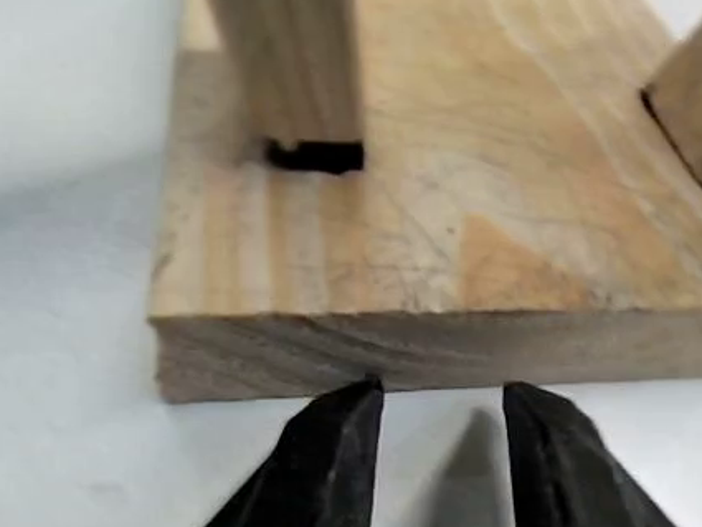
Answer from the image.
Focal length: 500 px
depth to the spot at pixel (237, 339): 8.3 cm.
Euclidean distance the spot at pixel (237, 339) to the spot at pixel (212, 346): 0.4 cm.
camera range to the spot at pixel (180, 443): 9.3 cm.
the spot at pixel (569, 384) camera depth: 10.2 cm.
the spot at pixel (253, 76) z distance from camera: 8.8 cm.
